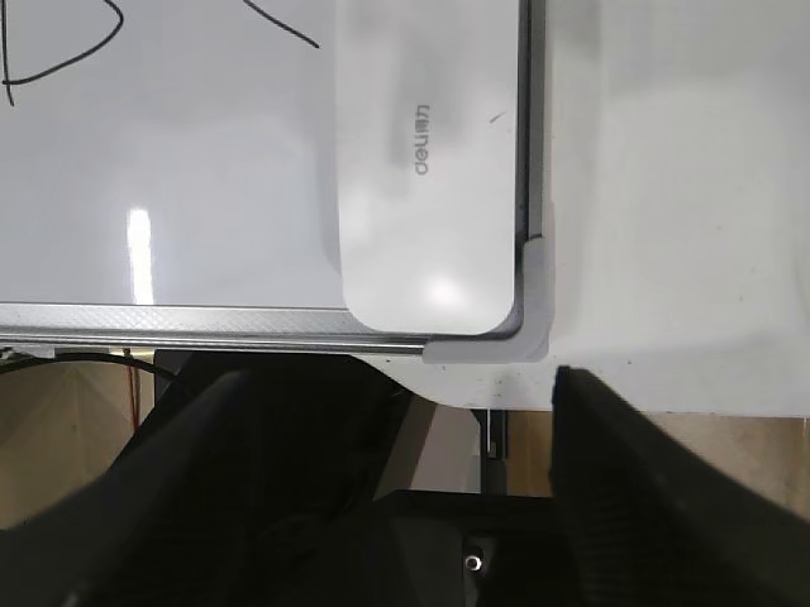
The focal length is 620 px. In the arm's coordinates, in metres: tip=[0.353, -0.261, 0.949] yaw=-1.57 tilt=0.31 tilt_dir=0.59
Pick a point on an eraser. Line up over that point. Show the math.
Eraser: pixel (430, 166)
Where the gripper would land: (446, 305)
Gap right in the image ≈ -0.006 m
Gap up in the image ≈ 0.049 m
Image right, in the arm's axes = (cos(yaw), sin(yaw)) = (cos(-1.57), sin(-1.57)) = (0.001, -1.000)
Image up, in the arm's axes = (-sin(yaw), cos(yaw)) = (1.000, 0.001)
Move = gap right × image right + gap up × image up = -0.006 × (0.001, -1.000) + 0.049 × (1.000, 0.001) = (0.049, 0.006) m
New position = tip + move = (0.353, -0.261) + (0.049, 0.006) = (0.402, -0.255) m
Distance to move = √(0.049² + 0.006²) = 0.049 m
Lined up already (within 0.02 m)? 0.049 ≥ 0.02, so no
